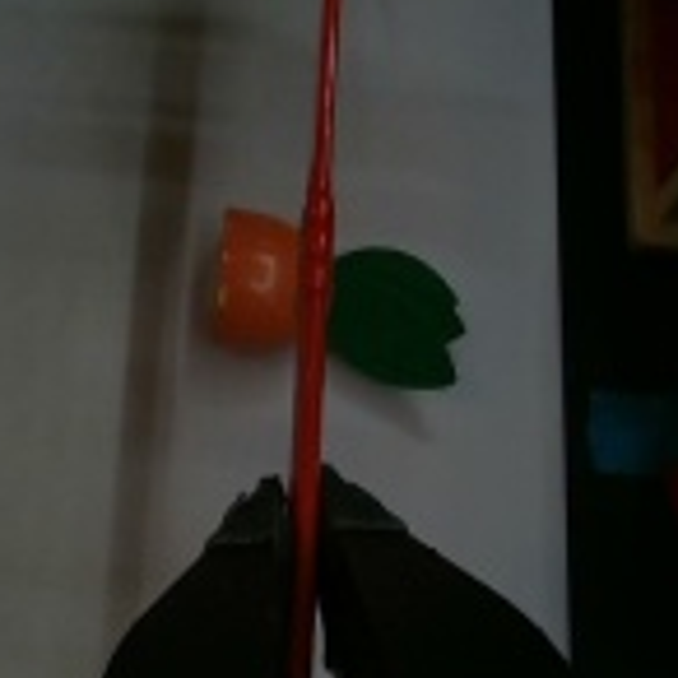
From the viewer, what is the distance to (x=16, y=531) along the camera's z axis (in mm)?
257

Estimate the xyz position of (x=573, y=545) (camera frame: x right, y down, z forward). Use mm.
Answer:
(87, 58, 280)

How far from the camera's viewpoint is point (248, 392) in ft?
0.930

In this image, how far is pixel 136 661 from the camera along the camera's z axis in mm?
77

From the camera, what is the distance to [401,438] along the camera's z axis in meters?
0.285

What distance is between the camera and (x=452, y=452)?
0.286m

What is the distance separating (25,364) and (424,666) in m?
0.238

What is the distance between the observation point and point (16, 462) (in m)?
0.265

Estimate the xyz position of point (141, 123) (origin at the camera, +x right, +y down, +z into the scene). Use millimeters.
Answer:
(-85, -69, 313)

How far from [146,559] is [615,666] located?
173 millimetres

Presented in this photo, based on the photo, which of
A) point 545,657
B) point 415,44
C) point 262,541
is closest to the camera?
point 545,657

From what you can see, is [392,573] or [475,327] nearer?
[392,573]

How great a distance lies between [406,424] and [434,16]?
145 millimetres

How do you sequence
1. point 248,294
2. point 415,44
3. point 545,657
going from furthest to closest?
point 415,44 > point 248,294 > point 545,657

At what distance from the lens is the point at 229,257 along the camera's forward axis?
0.859ft

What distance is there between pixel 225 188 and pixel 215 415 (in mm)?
75

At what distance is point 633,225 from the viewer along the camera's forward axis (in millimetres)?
305

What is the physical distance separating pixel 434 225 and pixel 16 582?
0.645 feet

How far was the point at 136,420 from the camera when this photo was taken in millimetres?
275

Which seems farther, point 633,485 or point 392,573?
point 633,485

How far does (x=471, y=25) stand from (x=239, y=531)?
27.7 cm

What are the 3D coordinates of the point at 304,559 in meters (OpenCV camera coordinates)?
(-0.005, 0.026, 0.112)

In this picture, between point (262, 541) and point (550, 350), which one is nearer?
point (262, 541)
